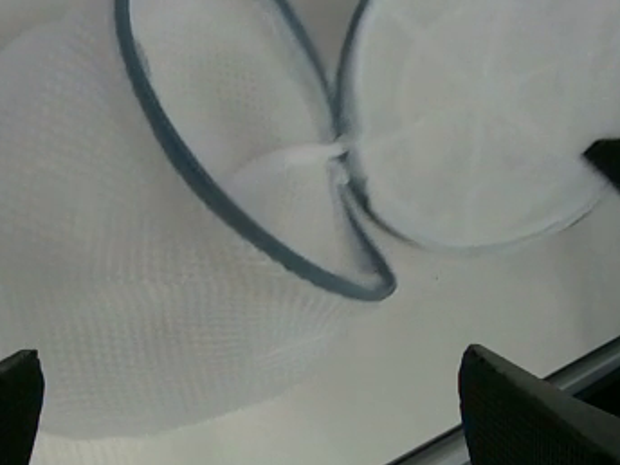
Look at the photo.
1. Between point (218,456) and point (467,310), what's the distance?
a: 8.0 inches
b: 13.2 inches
a: 8.0 inches
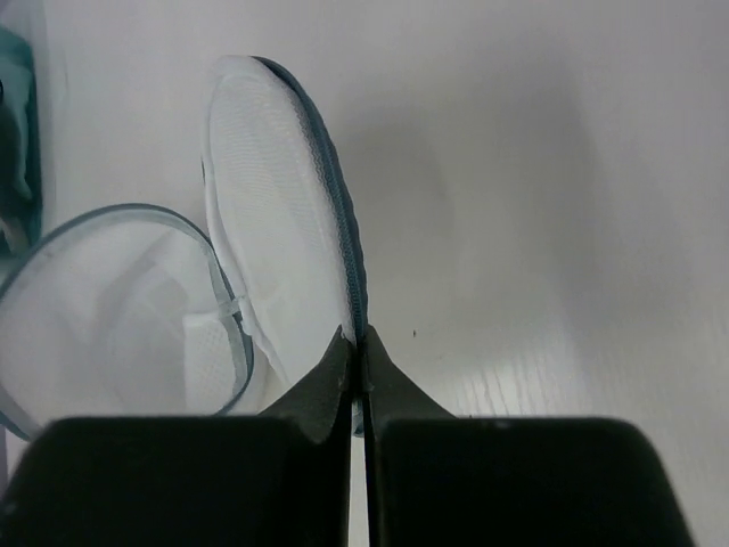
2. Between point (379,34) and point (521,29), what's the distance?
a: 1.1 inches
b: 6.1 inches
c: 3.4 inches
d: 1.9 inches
c: 3.4 inches
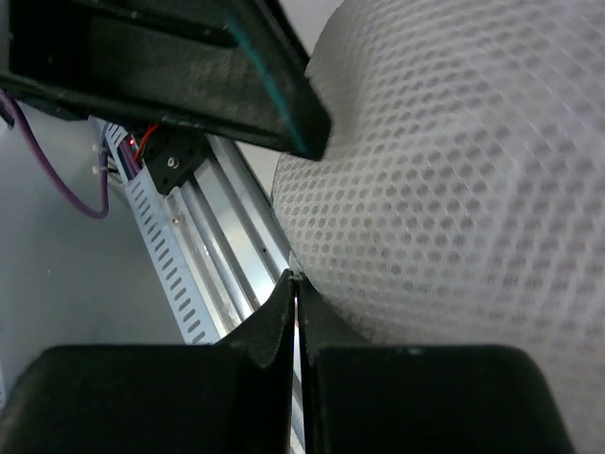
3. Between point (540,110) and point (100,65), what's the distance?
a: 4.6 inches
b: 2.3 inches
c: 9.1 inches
a: 4.6 inches
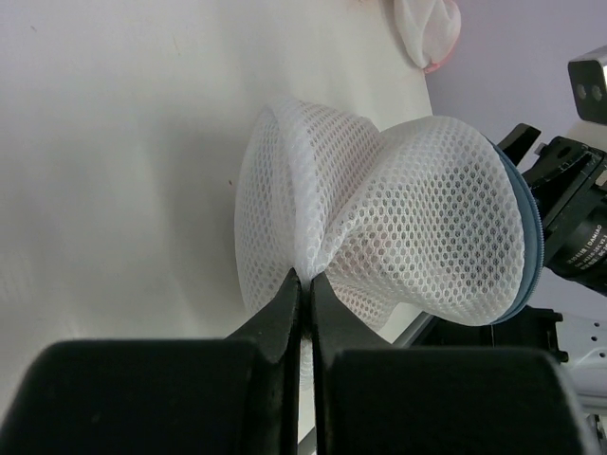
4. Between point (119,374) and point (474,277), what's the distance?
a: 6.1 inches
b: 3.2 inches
a: 6.1 inches
